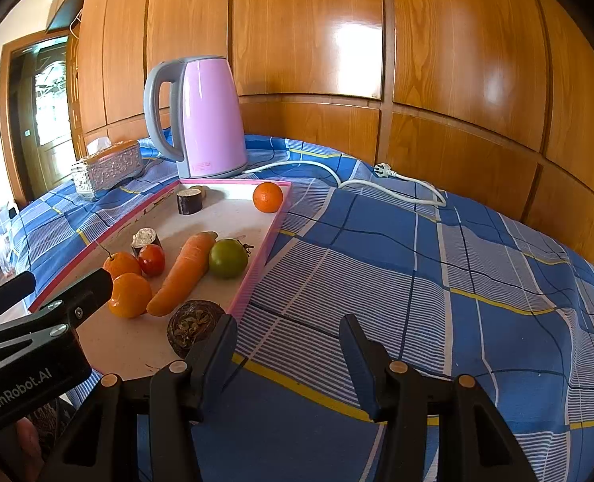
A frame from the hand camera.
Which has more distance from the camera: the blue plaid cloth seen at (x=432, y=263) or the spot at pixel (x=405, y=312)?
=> The blue plaid cloth seen at (x=432, y=263).
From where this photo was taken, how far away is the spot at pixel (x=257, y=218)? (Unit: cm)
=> 29.6 centimeters.
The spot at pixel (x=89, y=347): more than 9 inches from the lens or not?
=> No.
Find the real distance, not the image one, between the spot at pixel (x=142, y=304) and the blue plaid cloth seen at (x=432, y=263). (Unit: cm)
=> 29.0 centimeters.
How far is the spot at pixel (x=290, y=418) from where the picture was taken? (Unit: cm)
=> 11.1 centimeters.
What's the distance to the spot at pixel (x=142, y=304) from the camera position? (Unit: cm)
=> 15.4 centimeters.
